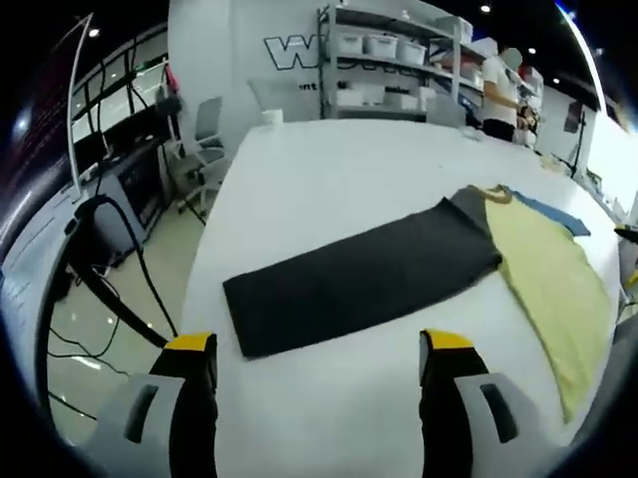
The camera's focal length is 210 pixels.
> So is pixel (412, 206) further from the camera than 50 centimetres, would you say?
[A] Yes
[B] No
B
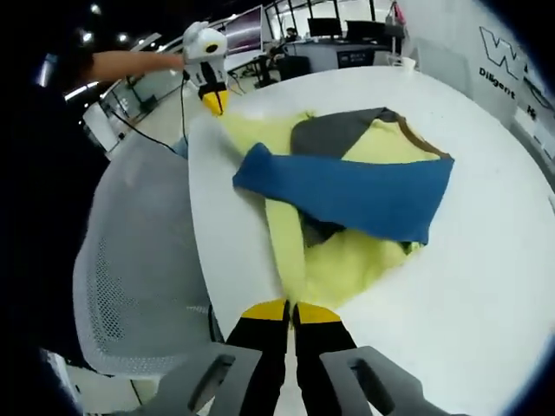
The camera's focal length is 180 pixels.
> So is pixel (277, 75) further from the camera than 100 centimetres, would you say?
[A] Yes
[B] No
A
